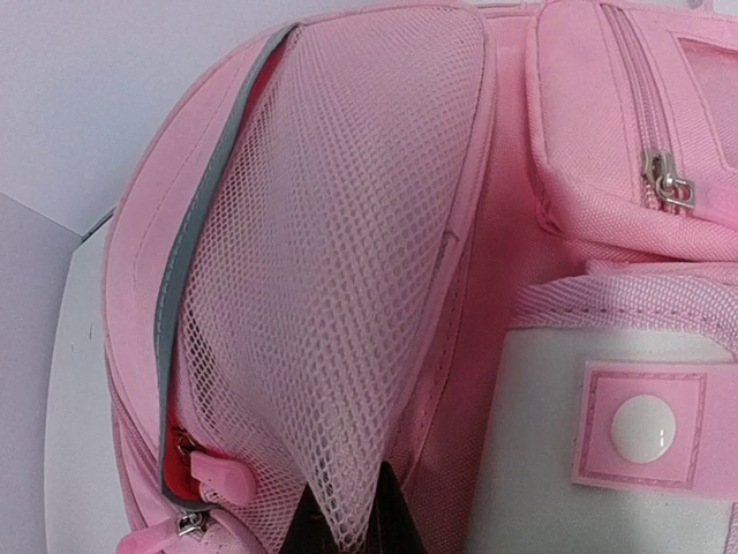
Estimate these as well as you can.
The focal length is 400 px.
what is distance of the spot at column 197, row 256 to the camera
11.6 centimeters.

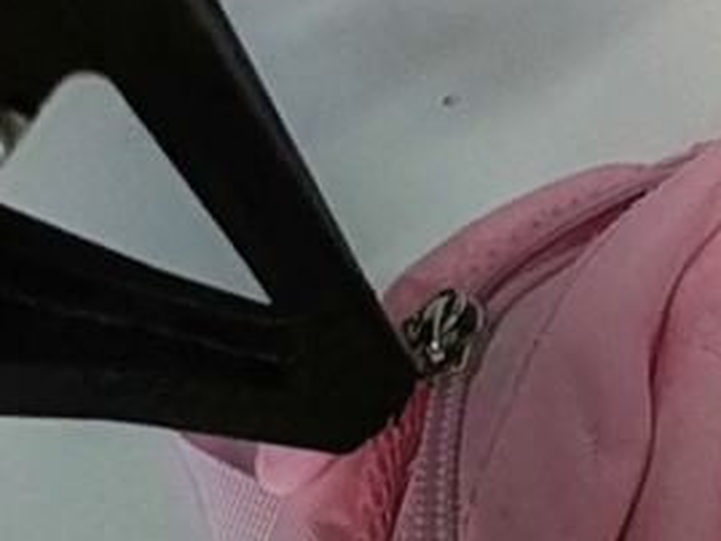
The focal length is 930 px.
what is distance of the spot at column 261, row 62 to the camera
27.1 centimeters.

